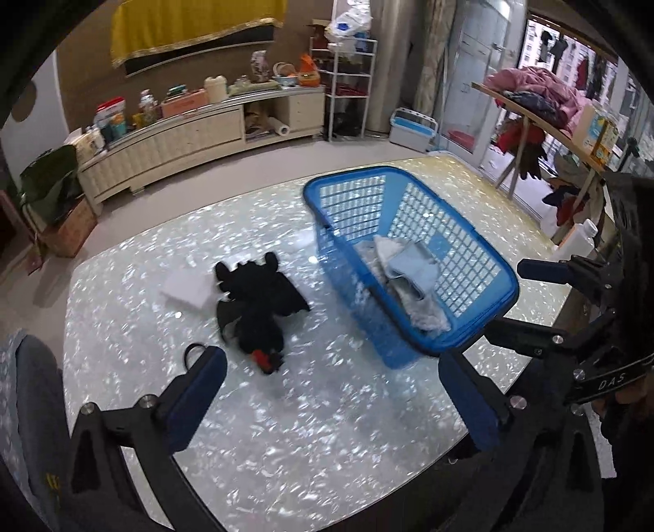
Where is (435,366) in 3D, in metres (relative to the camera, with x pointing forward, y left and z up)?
(0.301, -0.143, -0.124)

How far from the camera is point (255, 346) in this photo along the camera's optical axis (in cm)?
26.6

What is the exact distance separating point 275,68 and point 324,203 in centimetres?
160.0

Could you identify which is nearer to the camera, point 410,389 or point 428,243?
point 410,389

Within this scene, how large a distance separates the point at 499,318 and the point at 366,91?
1913 mm

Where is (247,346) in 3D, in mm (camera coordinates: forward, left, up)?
(273, 96, -84)

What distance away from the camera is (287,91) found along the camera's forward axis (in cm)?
125.2

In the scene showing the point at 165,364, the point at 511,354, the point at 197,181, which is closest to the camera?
the point at 165,364

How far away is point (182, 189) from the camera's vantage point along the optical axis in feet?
3.964

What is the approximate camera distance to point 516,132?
2.108ft

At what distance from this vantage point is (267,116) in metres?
1.539

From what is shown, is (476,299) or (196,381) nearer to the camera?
(196,381)

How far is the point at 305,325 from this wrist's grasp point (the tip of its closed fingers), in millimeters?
204

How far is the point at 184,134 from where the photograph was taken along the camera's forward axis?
3.640 feet

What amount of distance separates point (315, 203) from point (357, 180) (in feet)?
0.322

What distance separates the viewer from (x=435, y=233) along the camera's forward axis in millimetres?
338

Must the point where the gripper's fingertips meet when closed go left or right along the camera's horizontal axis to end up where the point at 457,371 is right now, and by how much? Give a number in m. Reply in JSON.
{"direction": "right", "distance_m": 0.051}

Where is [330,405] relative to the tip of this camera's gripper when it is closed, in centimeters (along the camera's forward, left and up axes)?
(13.6, -0.1, -12.0)

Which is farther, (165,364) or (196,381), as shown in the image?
(165,364)

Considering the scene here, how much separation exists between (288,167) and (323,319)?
1.262m

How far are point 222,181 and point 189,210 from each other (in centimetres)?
27.8

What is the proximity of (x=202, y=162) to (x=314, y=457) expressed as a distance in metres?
1.619

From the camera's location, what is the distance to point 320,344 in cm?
31.4

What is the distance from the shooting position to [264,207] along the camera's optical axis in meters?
0.473

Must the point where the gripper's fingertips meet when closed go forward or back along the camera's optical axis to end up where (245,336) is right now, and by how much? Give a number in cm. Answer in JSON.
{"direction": "forward", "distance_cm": 13.8}

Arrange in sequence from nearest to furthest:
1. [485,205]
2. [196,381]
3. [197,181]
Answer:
1. [196,381]
2. [485,205]
3. [197,181]

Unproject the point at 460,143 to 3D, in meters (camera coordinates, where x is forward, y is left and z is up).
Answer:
(1.799, -1.159, 1.161)
